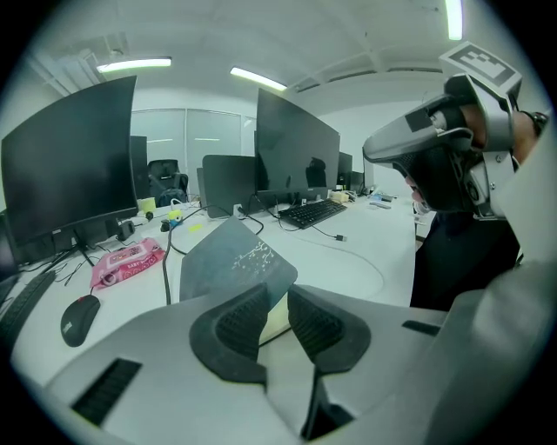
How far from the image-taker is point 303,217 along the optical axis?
49.2cm

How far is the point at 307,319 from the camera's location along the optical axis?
0.258ft

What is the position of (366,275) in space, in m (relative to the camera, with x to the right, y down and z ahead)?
(0.173, 0.110, 0.218)

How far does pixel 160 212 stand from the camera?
0.688m

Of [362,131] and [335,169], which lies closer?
[335,169]

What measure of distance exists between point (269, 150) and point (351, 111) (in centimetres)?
360.0

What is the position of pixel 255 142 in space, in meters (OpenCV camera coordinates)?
(-0.074, -0.258, 0.401)

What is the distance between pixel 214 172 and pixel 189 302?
19.60 inches

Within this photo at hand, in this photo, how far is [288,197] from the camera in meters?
0.678

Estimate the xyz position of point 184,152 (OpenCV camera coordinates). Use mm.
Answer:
(-1925, -1383, 2224)

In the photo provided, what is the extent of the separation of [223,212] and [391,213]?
93.1 cm

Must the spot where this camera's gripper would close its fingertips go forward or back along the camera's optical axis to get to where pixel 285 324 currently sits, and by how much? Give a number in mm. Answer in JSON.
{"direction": "forward", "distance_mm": 30}

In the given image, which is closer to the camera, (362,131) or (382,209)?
(382,209)

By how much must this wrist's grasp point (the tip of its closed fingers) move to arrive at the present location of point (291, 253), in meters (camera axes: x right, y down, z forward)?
(0.026, 0.028, 0.199)

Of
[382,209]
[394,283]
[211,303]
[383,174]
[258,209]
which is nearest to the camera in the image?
[211,303]

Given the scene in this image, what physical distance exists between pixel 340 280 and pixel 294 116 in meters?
0.597

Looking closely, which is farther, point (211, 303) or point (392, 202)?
point (392, 202)

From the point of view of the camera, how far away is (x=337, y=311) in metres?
0.061

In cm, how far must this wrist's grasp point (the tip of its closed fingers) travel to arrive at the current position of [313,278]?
14.1

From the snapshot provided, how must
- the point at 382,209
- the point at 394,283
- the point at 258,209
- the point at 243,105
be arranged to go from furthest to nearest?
the point at 243,105, the point at 382,209, the point at 258,209, the point at 394,283

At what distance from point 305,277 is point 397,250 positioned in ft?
0.934

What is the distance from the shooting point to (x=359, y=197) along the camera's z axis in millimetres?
1192

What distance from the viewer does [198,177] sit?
61.3 cm

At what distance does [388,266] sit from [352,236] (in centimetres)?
15.9

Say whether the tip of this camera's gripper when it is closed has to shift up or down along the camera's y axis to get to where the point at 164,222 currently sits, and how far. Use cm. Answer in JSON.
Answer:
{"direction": "up", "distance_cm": 4.3}

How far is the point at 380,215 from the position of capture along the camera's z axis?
2.025ft

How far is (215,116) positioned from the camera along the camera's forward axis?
7.791 feet
